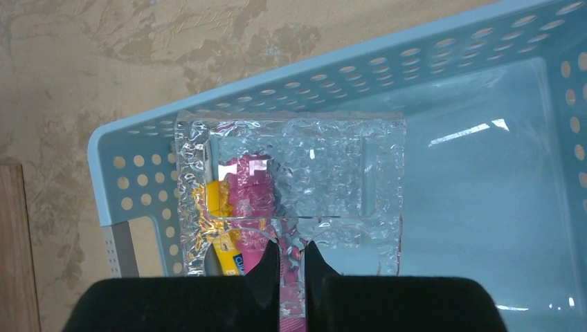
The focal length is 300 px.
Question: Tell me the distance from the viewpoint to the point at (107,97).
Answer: 305mm

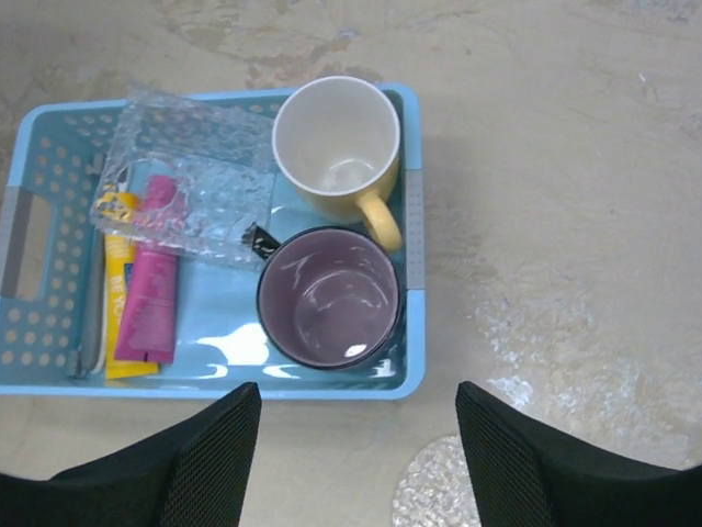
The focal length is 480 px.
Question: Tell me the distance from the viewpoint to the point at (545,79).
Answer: 401mm

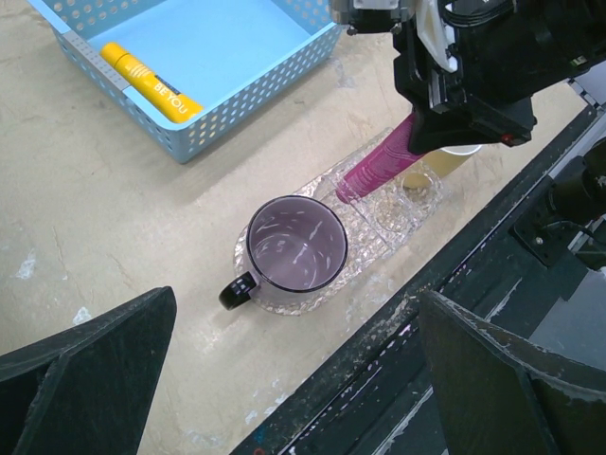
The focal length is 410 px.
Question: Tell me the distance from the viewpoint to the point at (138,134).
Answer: 456mm

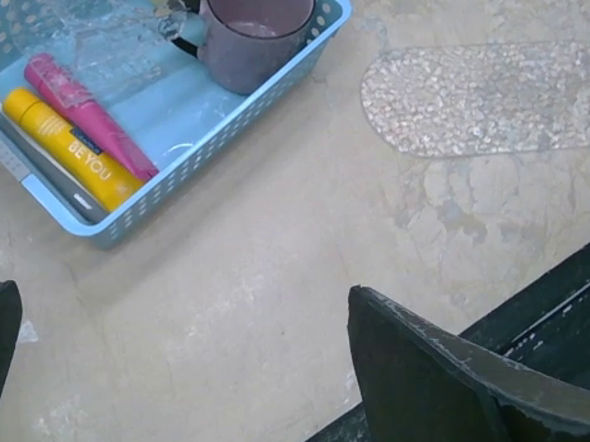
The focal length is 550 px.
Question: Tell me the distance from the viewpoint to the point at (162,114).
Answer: 481mm

